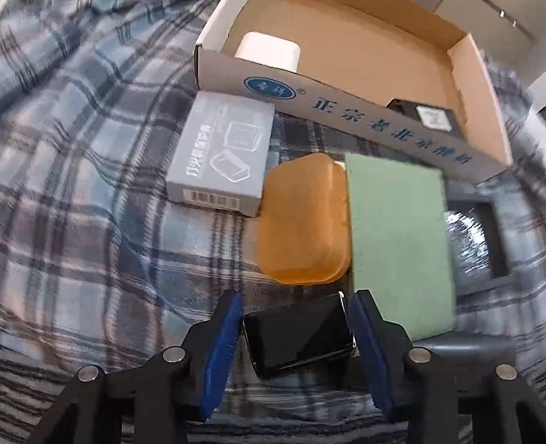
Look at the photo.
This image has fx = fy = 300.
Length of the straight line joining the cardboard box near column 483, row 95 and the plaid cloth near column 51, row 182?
Roughly 33.9 cm in a straight line.
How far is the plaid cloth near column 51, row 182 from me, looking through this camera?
Approximately 12.3 cm.
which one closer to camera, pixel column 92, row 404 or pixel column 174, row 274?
That would be pixel column 92, row 404.
